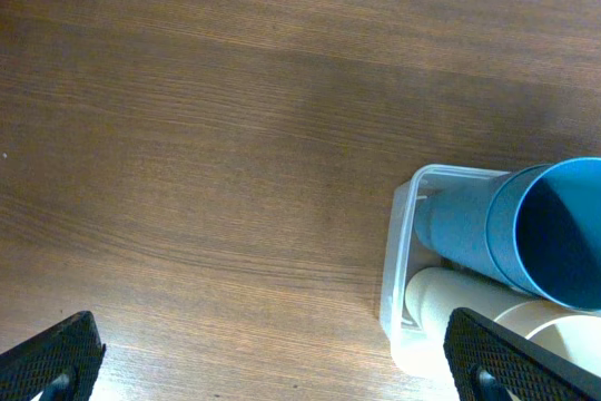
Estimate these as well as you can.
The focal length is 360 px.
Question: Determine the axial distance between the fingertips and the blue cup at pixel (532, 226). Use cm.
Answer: 17.7 centimeters

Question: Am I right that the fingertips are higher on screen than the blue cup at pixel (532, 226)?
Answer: No

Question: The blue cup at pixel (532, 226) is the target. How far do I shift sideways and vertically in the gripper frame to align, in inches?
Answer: Right: 8.0 inches, down: 2.8 inches

